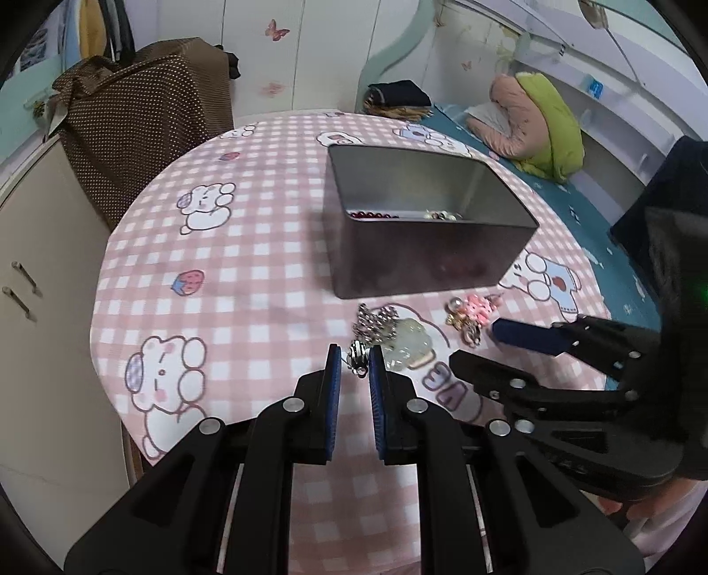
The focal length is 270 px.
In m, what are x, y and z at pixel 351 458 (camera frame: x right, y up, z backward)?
(-0.002, -0.092, -0.123)

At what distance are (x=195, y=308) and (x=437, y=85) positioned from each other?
1.890m

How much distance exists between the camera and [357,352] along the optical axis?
0.436 feet

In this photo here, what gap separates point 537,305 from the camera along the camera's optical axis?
0.672 feet

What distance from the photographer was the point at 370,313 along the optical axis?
0.178 metres

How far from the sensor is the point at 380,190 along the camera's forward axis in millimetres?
228

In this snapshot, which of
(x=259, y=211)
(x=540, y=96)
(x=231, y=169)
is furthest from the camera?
(x=540, y=96)

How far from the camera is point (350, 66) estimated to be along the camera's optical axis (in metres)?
1.150

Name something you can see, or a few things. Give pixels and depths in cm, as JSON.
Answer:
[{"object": "little silver charm", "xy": [357, 355], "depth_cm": 13.2}, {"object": "grey metal box", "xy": [425, 247], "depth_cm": 15.6}]

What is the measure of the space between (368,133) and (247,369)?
1.222 ft

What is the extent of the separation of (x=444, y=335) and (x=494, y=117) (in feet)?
5.137

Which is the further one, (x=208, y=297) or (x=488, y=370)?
(x=208, y=297)

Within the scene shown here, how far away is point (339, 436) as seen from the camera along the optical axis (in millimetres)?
129

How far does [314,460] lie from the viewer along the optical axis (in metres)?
0.063

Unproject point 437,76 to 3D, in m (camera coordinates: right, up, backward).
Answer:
(0.534, 1.335, -1.300)

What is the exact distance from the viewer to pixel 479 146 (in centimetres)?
121.0

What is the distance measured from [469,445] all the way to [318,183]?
10.38 inches

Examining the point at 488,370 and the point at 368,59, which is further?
the point at 368,59
